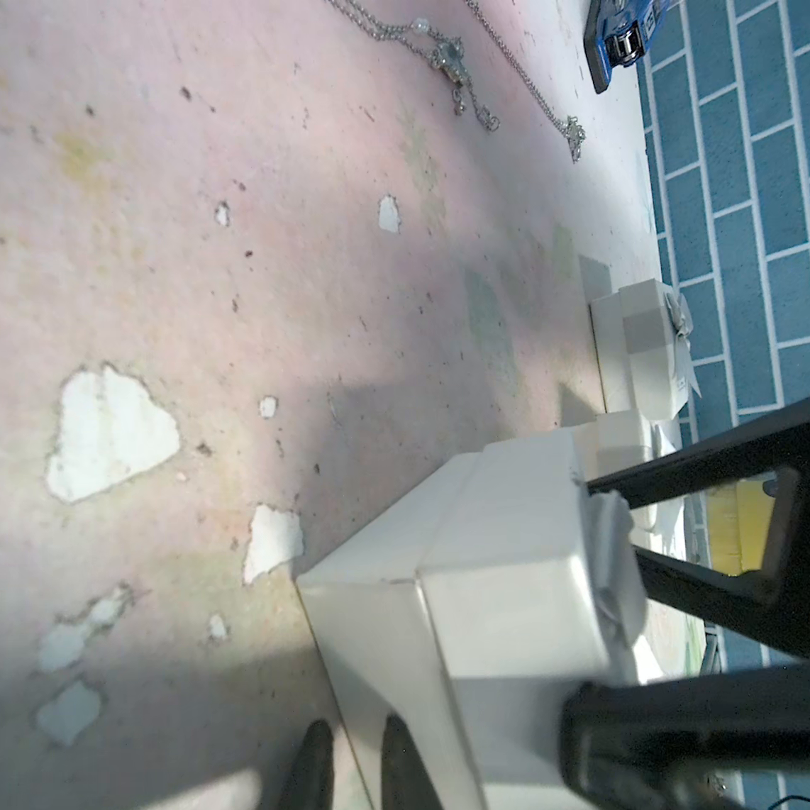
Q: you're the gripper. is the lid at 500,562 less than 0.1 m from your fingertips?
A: yes
